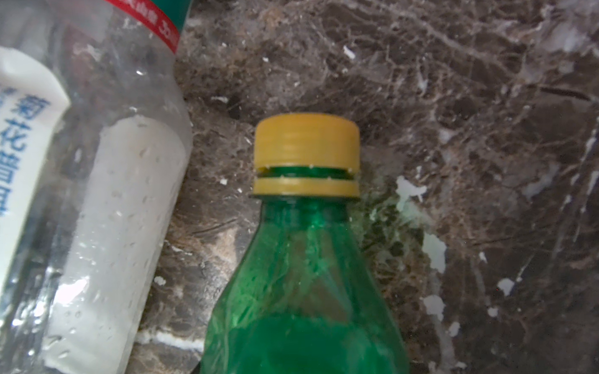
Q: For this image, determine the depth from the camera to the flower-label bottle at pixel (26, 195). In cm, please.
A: I'd say 6.8 cm.
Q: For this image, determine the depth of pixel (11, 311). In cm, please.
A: I'd say 6.8 cm.
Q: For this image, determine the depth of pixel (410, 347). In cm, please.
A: I'd say 11.0 cm.
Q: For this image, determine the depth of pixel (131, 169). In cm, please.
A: I'd say 8.6 cm.
